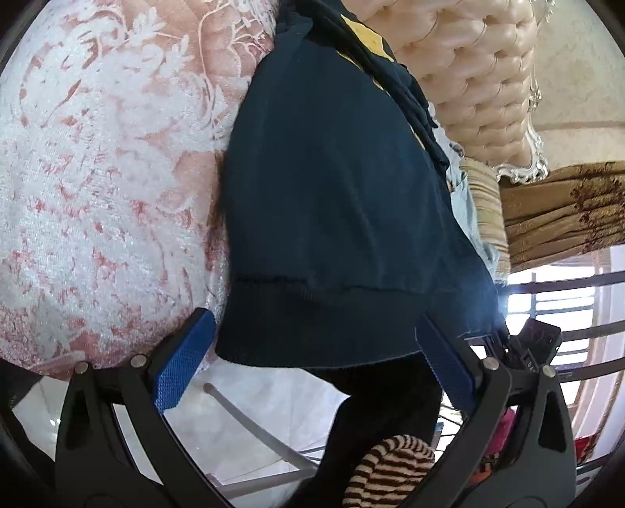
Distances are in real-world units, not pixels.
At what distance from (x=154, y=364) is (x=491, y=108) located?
98.1cm

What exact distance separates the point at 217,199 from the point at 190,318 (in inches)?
2.12

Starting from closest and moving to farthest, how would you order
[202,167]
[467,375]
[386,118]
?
[467,375]
[202,167]
[386,118]

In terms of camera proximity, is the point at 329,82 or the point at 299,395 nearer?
the point at 329,82

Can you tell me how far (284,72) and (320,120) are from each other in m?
0.043

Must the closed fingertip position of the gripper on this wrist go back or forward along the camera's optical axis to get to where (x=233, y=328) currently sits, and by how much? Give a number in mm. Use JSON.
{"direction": "back", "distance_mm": 26}

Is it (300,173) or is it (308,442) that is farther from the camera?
(308,442)

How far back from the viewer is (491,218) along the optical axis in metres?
0.741

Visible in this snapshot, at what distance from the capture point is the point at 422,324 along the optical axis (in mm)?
102

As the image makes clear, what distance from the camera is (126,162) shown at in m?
0.065

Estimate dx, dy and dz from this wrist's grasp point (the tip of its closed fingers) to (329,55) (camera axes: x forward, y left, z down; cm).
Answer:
(3.1, -1.4, -20.4)

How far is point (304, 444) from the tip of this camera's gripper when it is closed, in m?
1.259

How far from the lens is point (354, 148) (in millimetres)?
157

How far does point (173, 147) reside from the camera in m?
0.081

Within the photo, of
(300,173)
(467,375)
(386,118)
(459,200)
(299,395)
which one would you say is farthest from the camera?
(299,395)

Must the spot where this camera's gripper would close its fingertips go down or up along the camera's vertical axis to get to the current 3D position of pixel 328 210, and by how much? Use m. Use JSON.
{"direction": "up", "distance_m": 0.057}

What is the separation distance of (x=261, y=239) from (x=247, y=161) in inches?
1.52

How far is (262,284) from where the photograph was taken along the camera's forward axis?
0.109 meters

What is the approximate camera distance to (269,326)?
109 millimetres

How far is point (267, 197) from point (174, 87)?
0.240 ft

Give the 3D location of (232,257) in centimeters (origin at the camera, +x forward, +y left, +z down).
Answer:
(10.6, 3.7, 0.4)

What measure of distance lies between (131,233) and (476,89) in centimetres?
87.4

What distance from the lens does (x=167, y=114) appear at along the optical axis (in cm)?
7.7

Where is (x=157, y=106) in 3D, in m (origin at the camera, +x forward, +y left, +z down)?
(0.072, 0.066, -0.060)

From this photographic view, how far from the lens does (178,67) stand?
76 millimetres

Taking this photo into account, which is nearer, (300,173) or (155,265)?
(155,265)

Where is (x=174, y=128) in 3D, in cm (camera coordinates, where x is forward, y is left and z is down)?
(8.0, 5.9, -5.1)
